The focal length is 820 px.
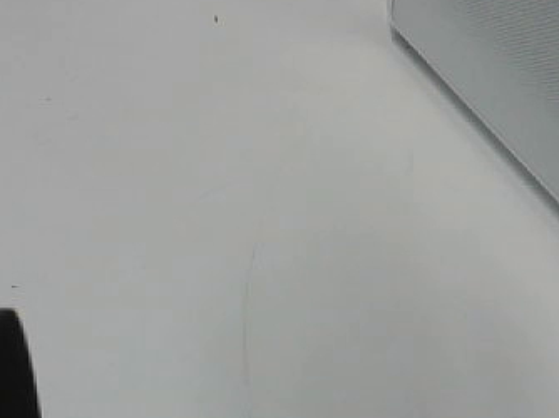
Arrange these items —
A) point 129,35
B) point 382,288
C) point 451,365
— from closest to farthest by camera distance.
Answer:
point 451,365
point 382,288
point 129,35

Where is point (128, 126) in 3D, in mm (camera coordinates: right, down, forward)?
(-88, -48, 493)

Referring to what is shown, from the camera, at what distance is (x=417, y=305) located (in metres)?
0.41

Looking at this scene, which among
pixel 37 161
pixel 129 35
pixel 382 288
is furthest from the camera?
pixel 129 35

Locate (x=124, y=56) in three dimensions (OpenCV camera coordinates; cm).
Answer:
(-9.7, -9.7, 53.4)

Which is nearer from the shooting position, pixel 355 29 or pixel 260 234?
pixel 260 234

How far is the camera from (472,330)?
39.8cm

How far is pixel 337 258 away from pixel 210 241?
2.65 inches

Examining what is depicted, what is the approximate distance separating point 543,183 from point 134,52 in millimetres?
267

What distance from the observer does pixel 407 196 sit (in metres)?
0.45

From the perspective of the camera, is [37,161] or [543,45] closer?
[543,45]

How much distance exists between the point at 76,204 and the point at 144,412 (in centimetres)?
13.1

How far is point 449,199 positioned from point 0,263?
0.774 ft

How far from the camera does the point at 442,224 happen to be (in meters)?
0.44

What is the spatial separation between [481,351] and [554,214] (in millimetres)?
100

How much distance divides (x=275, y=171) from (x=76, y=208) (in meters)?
0.11

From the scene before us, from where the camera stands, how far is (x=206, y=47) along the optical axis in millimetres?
538

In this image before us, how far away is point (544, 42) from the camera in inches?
15.62

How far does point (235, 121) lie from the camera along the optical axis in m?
0.49

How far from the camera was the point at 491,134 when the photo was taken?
0.48 meters

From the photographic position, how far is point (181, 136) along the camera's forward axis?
1.599 ft

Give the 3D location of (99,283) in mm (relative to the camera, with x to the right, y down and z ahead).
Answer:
(-89, 37, 423)

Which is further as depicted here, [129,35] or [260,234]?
[129,35]
